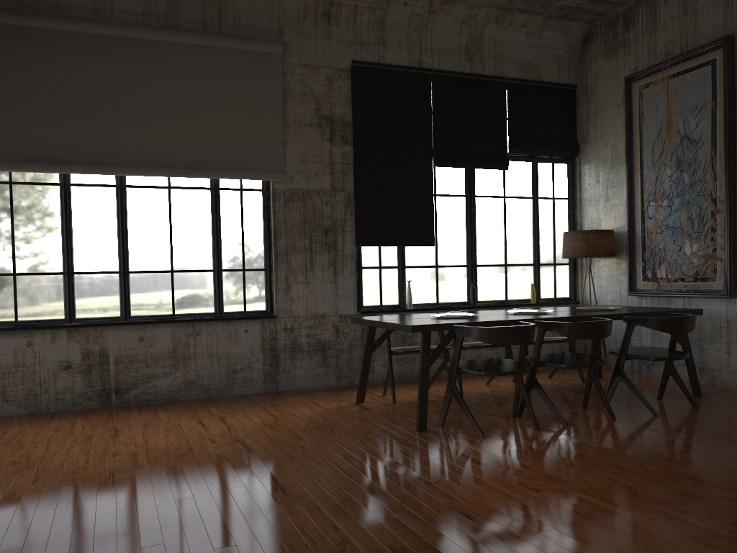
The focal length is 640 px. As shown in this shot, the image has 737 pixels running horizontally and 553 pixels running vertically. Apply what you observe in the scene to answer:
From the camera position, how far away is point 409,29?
8.95 metres

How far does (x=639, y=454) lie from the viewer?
503 cm

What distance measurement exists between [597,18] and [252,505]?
8.84 meters

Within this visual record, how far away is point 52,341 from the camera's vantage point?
7.34m

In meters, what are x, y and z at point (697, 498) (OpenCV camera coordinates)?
(2.08, 1.27, 4.03)

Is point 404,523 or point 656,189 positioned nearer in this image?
point 404,523

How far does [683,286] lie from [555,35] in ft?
14.2

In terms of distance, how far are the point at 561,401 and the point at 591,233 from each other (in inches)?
116

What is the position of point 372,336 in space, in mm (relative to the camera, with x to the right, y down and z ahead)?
(46, 456, 7369)

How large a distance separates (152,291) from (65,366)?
1.30m

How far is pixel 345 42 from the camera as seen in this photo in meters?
8.61

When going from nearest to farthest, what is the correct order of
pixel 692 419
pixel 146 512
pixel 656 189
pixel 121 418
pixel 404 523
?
pixel 404 523
pixel 146 512
pixel 692 419
pixel 121 418
pixel 656 189

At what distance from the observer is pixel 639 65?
8930 millimetres

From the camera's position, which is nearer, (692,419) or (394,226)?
(692,419)

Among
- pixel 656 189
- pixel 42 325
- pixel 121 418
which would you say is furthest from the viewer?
pixel 656 189

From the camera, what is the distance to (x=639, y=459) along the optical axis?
4915mm

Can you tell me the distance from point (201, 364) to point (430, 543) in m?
5.15

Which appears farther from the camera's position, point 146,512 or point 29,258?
point 29,258

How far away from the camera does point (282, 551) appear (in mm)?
3401

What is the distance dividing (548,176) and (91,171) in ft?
21.6

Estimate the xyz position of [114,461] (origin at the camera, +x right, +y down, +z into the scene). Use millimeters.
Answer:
(-2072, 1345, 5210)

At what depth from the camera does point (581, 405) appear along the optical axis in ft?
22.9

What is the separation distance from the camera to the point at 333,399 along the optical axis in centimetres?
766
